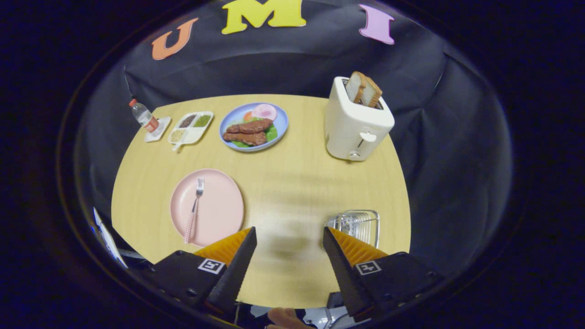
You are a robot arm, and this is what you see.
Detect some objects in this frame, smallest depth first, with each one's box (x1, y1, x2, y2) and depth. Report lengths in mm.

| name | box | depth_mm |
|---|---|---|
| bread slice | [346, 71, 367, 104] | 270 |
| bread slice | [361, 77, 382, 107] | 275 |
| white toaster | [324, 77, 394, 161] | 282 |
| pink plate | [170, 169, 244, 247] | 290 |
| fork | [184, 177, 204, 244] | 314 |
| brown cooked meat | [223, 131, 267, 146] | 365 |
| brown cooked meat | [227, 119, 272, 134] | 378 |
| white divided sauce dish | [168, 111, 214, 144] | 380 |
| blue plate | [219, 102, 288, 152] | 428 |

